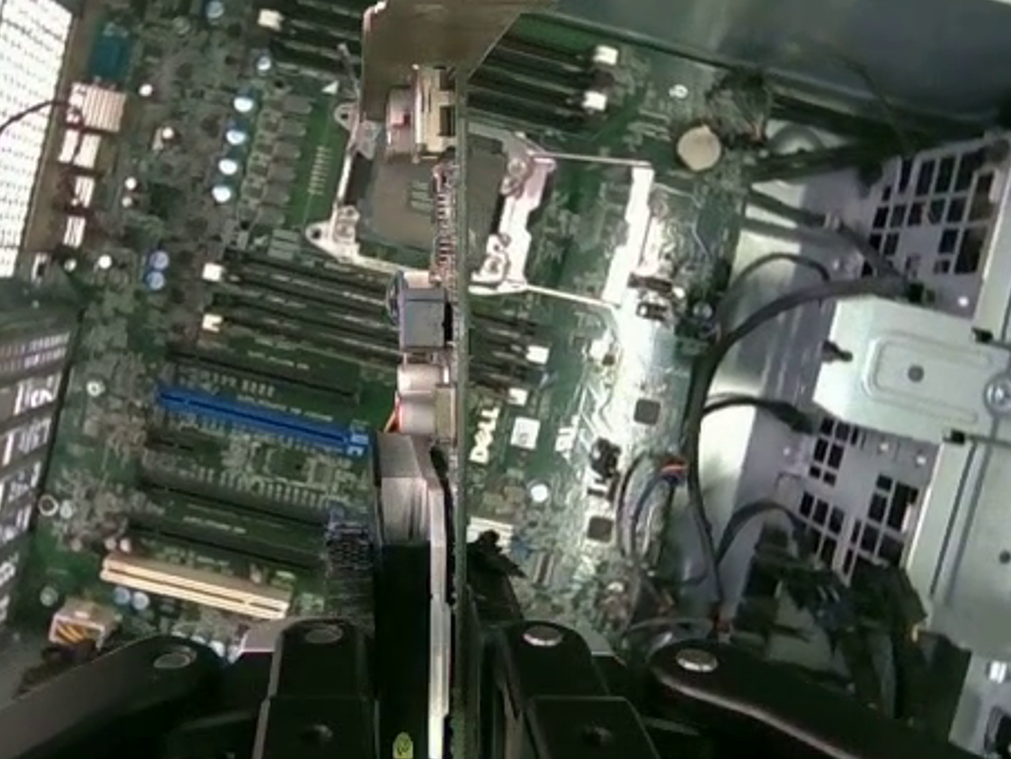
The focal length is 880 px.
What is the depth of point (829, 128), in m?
0.414
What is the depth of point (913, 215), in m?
0.381
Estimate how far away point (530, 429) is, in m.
0.405
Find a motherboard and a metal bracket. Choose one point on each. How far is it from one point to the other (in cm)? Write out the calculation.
Motherboard: pixel (235, 251), depth ≈ 39.0 cm
Metal bracket: pixel (909, 369), depth ≈ 32.5 cm
Gap across the image ≈ 26.6 cm
Depth gap = 39.0 - 32.5 = 6.5 cm
Total distance = √(gap across the image² + depth gap²) = √(26.6² + 6.5²) = 27.4 cm
